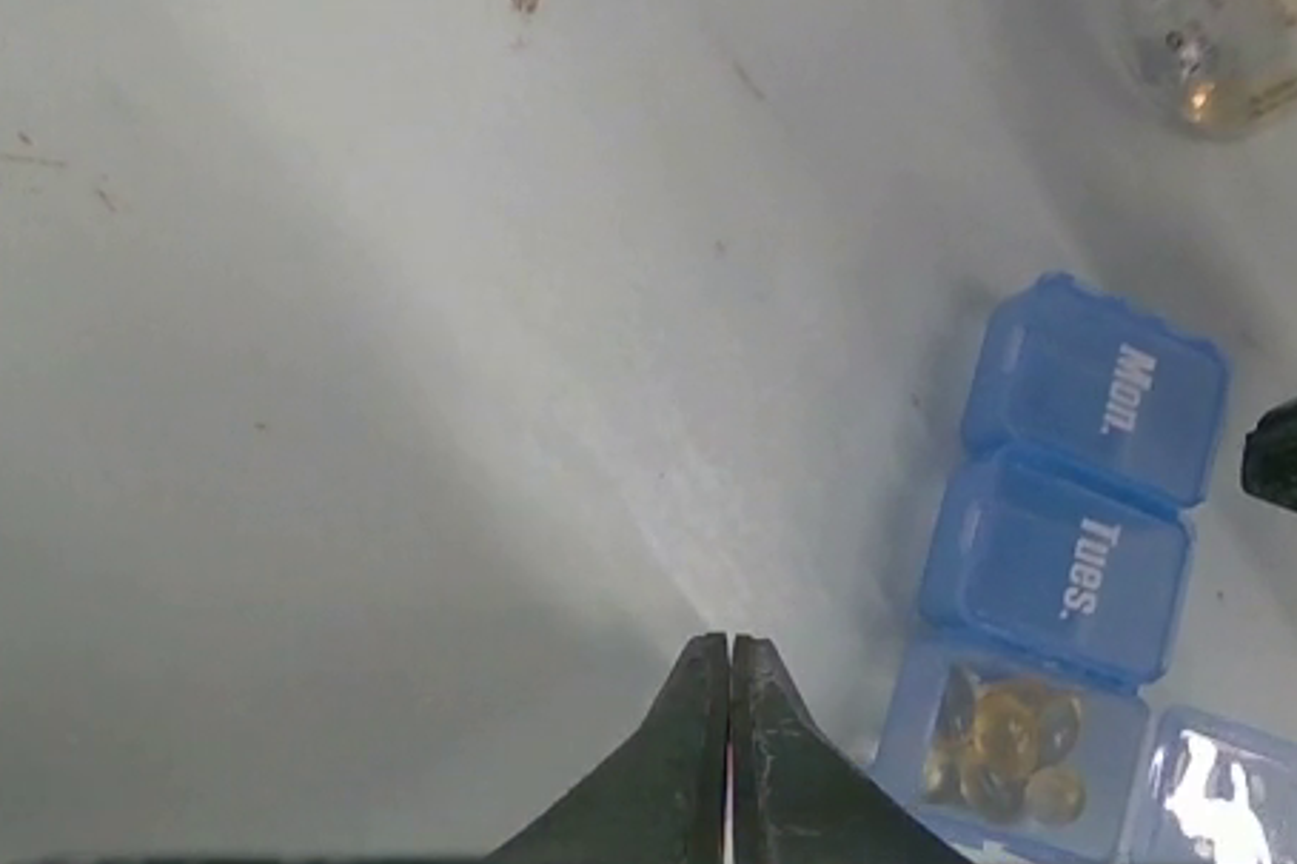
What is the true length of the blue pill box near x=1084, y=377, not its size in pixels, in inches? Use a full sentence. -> Tip to tip, the blue pill box near x=1084, y=377 measures about 1.6 in.
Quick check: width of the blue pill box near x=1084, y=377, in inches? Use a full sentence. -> The estimated width of the blue pill box near x=1084, y=377 is 1.1 in.
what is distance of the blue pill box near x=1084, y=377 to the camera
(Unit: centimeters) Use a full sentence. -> The blue pill box near x=1084, y=377 lies at roughly 17.1 cm from the camera.
